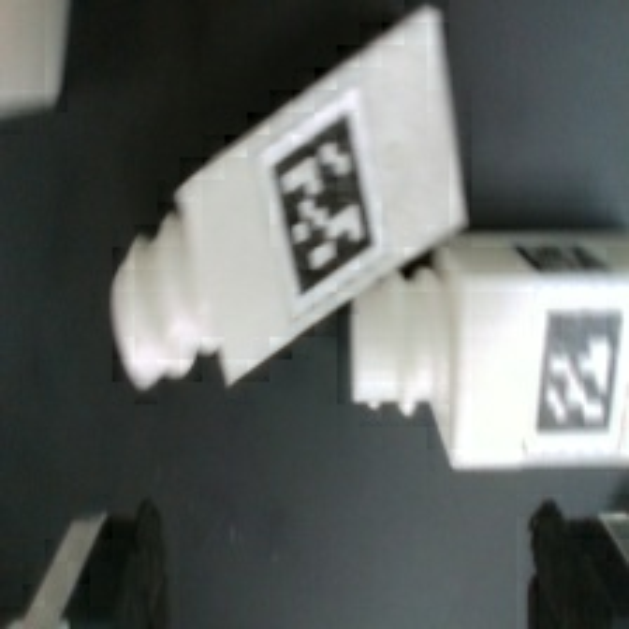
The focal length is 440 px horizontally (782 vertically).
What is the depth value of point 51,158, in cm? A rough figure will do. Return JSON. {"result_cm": 13}
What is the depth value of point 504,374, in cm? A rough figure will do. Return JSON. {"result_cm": 11}
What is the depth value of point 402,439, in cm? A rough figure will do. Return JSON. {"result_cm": 15}
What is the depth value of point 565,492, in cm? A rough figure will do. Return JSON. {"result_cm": 15}
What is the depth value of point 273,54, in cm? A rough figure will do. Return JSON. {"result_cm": 13}
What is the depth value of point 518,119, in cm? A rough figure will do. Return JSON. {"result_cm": 13}
